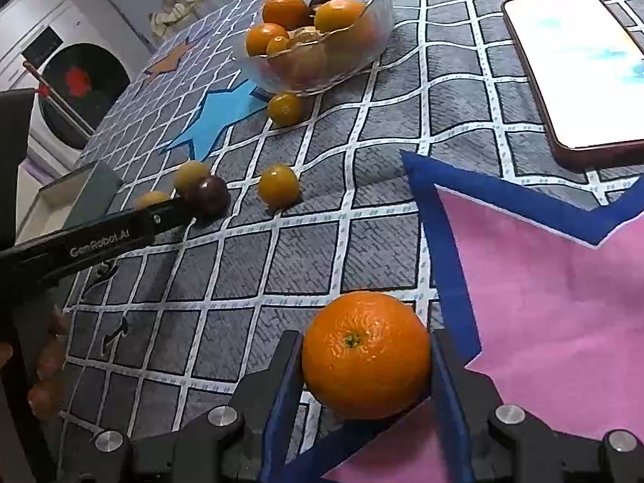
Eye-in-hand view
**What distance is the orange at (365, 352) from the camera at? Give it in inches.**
3.8 inches.

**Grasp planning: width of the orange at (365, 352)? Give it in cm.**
3.6 centimeters.

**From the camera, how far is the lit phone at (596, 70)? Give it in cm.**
16.4 centimeters.

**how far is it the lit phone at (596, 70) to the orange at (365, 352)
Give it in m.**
0.183 meters.

